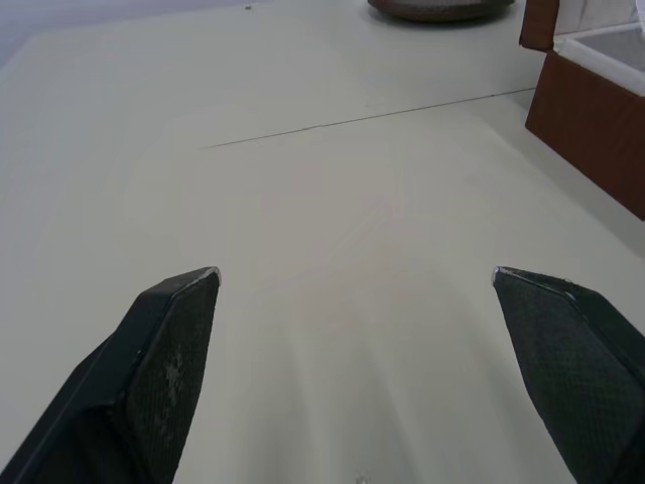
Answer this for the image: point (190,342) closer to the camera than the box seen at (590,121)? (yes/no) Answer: yes
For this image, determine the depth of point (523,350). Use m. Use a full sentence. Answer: The camera is separated from point (523,350) by 0.087 m.
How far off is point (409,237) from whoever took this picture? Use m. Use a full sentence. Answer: Point (409,237) is at a depth of 0.202 m.
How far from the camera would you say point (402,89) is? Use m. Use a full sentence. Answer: The distance between the lens and point (402,89) is 0.325 m.
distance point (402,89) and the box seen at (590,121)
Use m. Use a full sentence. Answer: Point (402,89) and the box seen at (590,121) sit about 0.146 m from each other.
